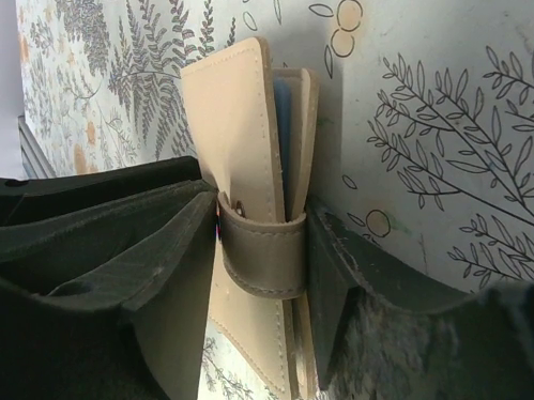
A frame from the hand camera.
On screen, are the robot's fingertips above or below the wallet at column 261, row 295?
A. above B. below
A.
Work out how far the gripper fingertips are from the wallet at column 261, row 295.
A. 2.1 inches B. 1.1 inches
B.
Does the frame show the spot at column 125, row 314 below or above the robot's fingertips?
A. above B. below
B.
